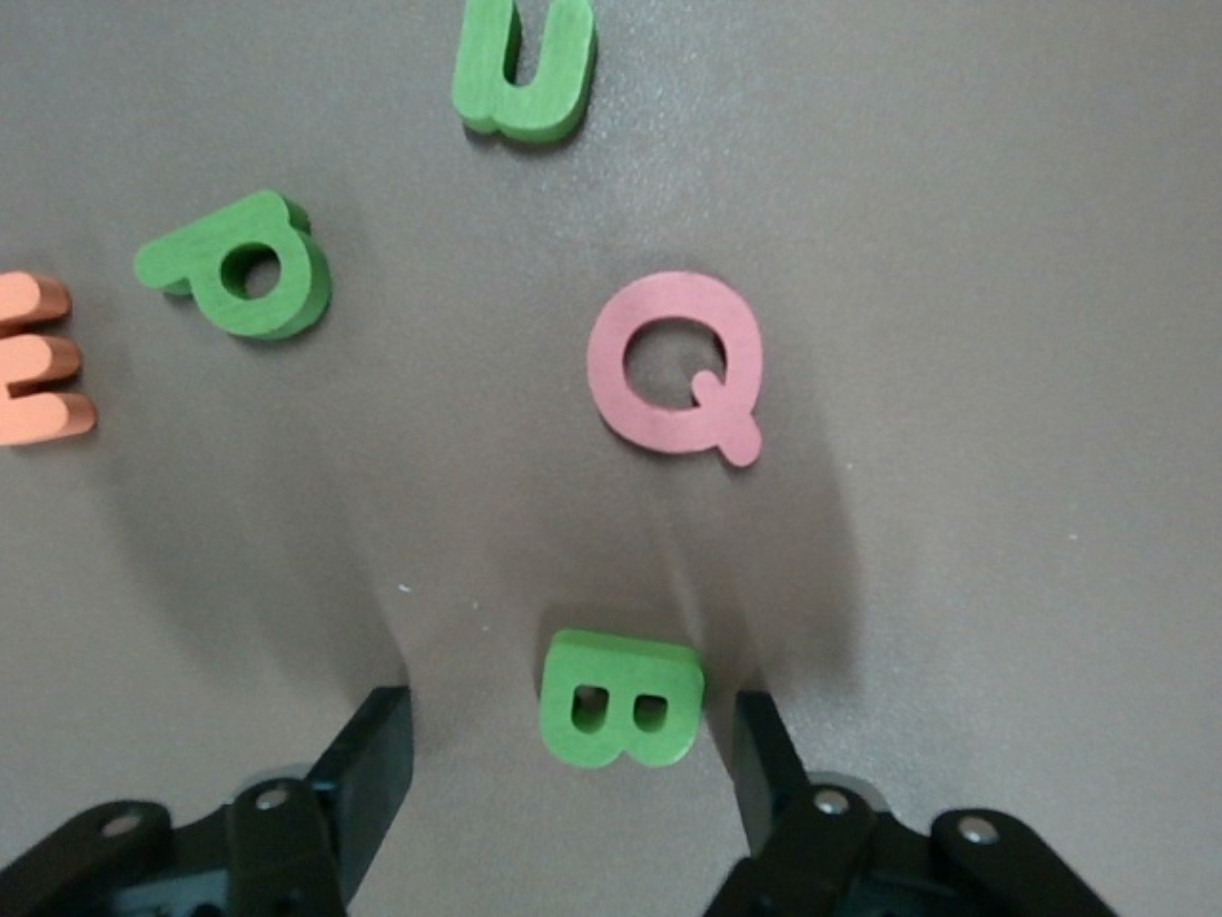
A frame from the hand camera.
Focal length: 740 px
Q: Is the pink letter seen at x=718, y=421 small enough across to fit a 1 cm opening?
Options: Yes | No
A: No
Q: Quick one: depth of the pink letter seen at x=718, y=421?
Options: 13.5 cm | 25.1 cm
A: 13.5 cm
